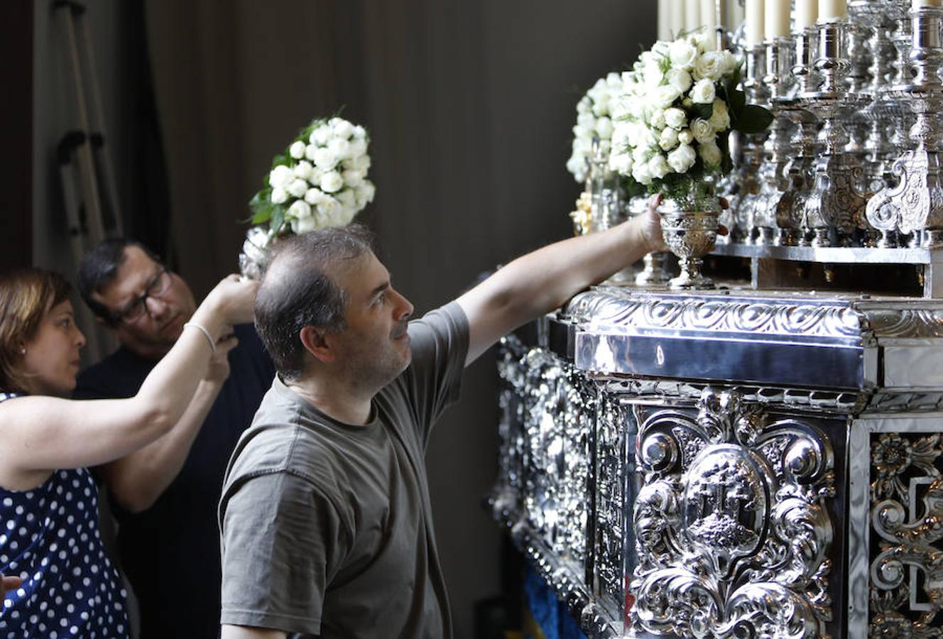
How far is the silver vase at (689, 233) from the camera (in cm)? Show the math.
Endpoints: (688, 178), (705, 288)
Real size ≈ 22.4 cm
Size in pixels = sqrt((705 - 688)^2 + (288 - 178)^2) = 111 px
Focal length ≈ 1200 px
Distance = focal length * real size / size in pixels = 1200 * 22.4 / 111 = 242.2 cm
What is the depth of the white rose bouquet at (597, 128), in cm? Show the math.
Endpoints: (602, 77), (582, 183)
Real size ≈ 29.3 cm
Size in pixels = sqrt((602 - 582)^2 + (183 - 77)^2) = 108 px
Distance = focal length * real size / size in pixels = 1200 * 29.3 / 108 = 325.6 cm
